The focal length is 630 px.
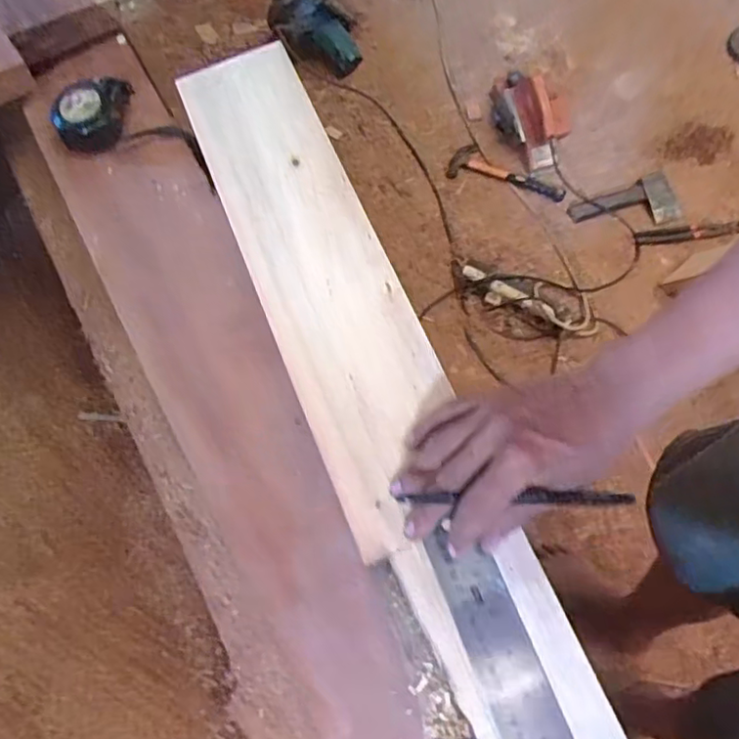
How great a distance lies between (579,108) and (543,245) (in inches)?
20.28

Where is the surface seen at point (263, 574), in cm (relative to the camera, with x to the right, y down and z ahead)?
(-8.0, 15.4, 47.2)

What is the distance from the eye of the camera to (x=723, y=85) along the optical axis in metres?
1.699

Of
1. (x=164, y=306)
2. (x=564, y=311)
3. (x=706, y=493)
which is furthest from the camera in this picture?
(x=564, y=311)

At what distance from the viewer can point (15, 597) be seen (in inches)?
27.20

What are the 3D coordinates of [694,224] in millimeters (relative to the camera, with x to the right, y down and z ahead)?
(744, -332, 1442)

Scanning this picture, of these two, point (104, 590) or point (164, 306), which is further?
point (104, 590)

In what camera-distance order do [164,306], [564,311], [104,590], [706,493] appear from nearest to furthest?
[164,306] → [706,493] → [104,590] → [564,311]

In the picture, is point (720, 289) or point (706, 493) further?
point (706, 493)

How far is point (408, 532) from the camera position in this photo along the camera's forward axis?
424 mm

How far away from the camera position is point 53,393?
89.3 cm

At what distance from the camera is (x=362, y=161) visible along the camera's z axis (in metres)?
1.483

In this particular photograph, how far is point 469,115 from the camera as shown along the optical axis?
161.2cm

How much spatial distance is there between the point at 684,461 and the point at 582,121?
4.068 feet

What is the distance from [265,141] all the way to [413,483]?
336 millimetres

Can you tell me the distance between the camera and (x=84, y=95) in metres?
0.588

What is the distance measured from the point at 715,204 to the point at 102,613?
1.501 m

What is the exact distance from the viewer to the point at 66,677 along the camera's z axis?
63.5 centimetres

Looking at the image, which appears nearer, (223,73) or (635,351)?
(635,351)

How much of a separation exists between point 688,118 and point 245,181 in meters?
1.512

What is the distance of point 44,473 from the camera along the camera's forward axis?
0.812 meters

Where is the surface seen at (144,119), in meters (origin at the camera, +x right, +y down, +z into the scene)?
(-0.218, -0.241, 0.608)

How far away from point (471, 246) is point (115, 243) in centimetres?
96.1
